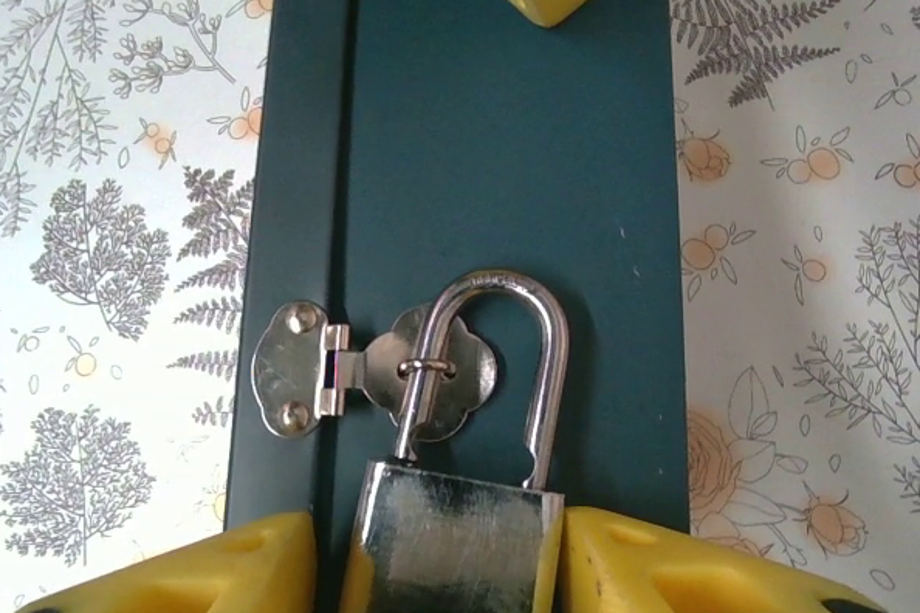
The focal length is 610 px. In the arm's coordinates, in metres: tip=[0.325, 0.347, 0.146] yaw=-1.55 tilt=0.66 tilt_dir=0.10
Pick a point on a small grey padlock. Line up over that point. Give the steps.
Small grey padlock: pixel (448, 556)
Going straight down, the gripper lands at: (436, 537)
Offset right in the image ≈ 0.003 m
Offset up in the image ≈ -0.001 m
Image right, in the arm's axes = (cos(yaw), sin(yaw)) = (cos(-1.55), sin(-1.55)) = (0.021, -1.000)
Image up, in the arm's axes = (-sin(yaw), cos(yaw)) = (1.000, 0.021)
Move = offset right * image right + offset up * image up = 0.003 * (0.021, -1.000) + (-0.001) * (1.000, 0.021) = (-0.001, -0.003) m
Goal = tip + move = (0.325, 0.347) + (-0.001, -0.003) = (0.324, 0.344) m
Length of the move = sqrt((-0.001)^2 + (-0.003)^2) = 0.003 m
Lined up already (within 0.02 m)? 0.003 < 0.02, so yes
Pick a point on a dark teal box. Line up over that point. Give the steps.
Dark teal box: pixel (471, 123)
Going straight down, the gripper lands at: (436, 537)
Offset right in the image ≈ 0.008 m
Offset up in the image ≈ 0.071 m
Image right, in the arm's axes = (cos(yaw), sin(yaw)) = (cos(-1.55), sin(-1.55)) = (0.021, -1.000)
Image up, in the arm's axes = (-sin(yaw), cos(yaw)) = (1.000, 0.021)
Move = offset right * image right + offset up * image up = 0.008 * (0.021, -1.000) + 0.071 * (1.000, 0.021) = (0.071, -0.007) m
Goal = tip + move = (0.325, 0.347) + (0.071, -0.007) = (0.396, 0.340) m
Length of the move = sqrt(0.071^2 + (-0.007)^2) = 0.071 m
Lined up already (within 0.02 m)? 0.071 >= 0.02, so no
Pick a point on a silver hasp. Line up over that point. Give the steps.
Silver hasp: pixel (301, 370)
Going straight down, the gripper lands at: (436, 537)
Offset right in the image ≈ -0.020 m
Offset up in the image ≈ 0.026 m
Image right, in the arm's axes = (cos(yaw), sin(yaw)) = (cos(-1.55), sin(-1.55)) = (0.021, -1.000)
Image up, in the arm's axes = (-sin(yaw), cos(yaw)) = (1.000, 0.021)
Move = offset right * image right + offset up * image up = -0.020 * (0.021, -1.000) + 0.026 * (1.000, 0.021) = (0.026, 0.021) m
Goal = tip + move = (0.325, 0.347) + (0.026, 0.021) = (0.351, 0.368) m
Length of the move = sqrt(0.026^2 + 0.021^2) = 0.033 m
Lined up already (within 0.02 m)? 0.033 >= 0.02, so no
